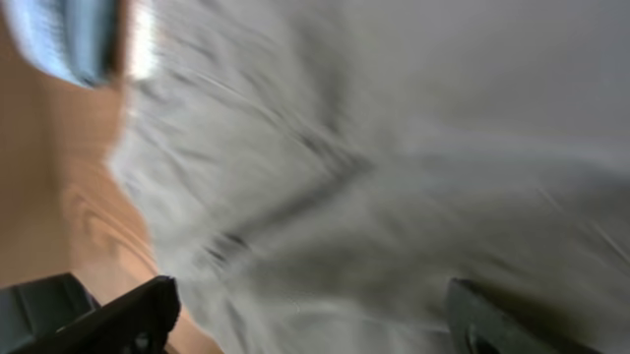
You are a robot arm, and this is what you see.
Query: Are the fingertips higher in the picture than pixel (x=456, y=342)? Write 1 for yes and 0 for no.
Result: 1
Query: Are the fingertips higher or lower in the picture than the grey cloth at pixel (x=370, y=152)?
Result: lower
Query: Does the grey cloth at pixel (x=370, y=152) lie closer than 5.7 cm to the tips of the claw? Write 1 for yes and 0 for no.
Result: 0
